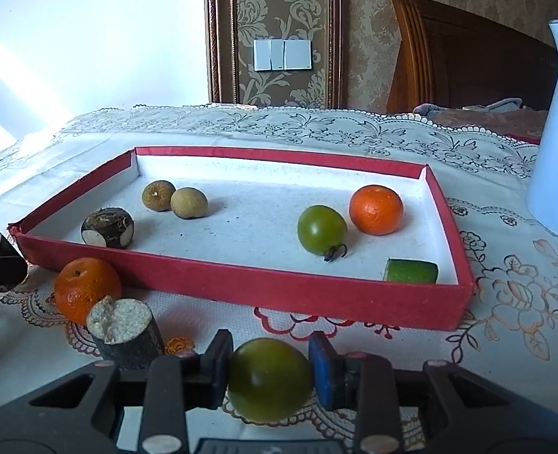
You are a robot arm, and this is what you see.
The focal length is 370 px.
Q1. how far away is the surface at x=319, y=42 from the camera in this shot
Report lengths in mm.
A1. Approximately 994 mm

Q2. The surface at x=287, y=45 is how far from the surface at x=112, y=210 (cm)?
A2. Approximately 85.4 cm

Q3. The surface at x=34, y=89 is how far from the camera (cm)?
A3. Approximately 78.8 cm

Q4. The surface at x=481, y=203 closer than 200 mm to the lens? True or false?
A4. False

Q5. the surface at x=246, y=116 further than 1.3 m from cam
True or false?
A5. False

